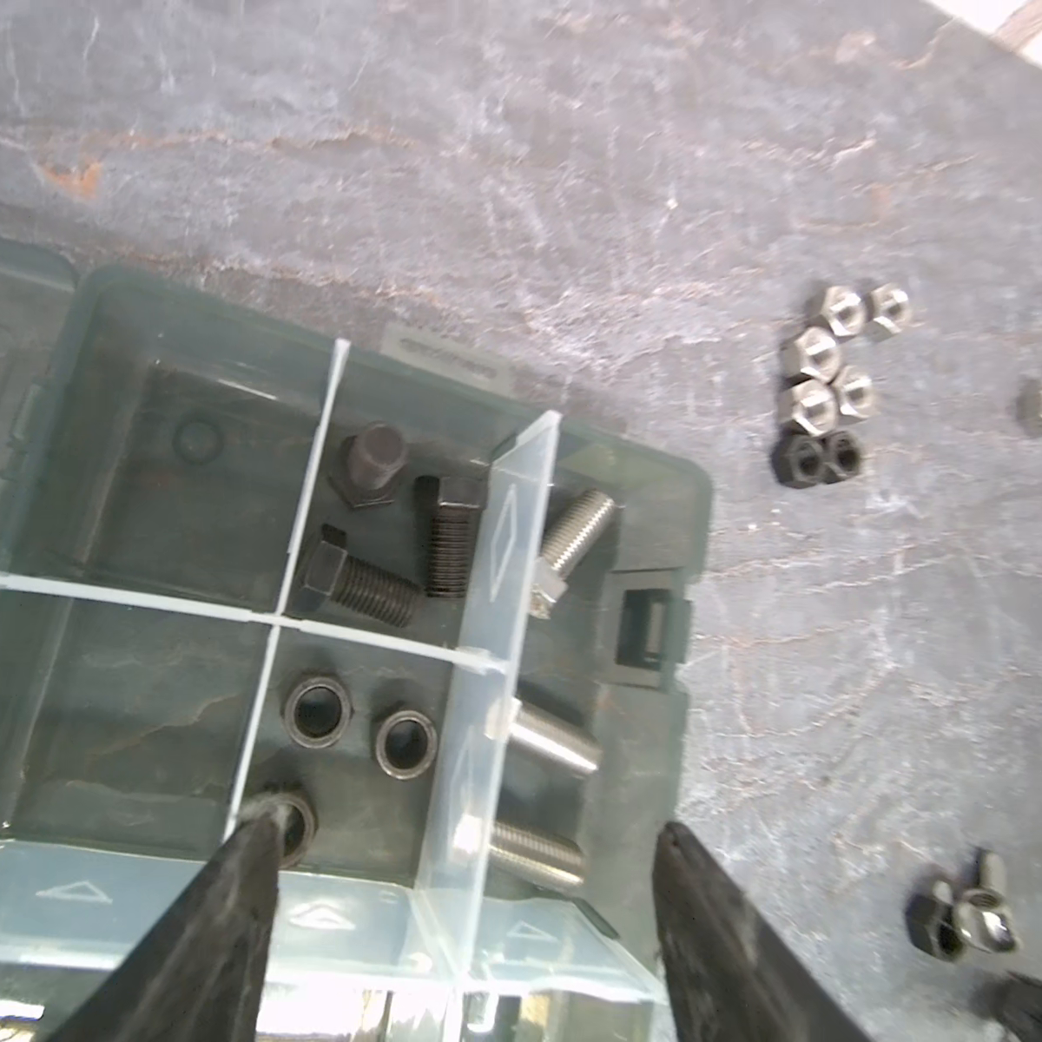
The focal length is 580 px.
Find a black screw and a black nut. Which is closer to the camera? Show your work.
Black screw: at (455, 497), depth ≈ 19.5 cm
Black nut: at (796, 461), depth ≈ 26.8 cm
Comparison: 19.5 < 26.8
Closer to the camera: black screw
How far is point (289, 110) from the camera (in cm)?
22.4
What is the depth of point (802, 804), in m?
0.250
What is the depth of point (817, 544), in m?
0.272
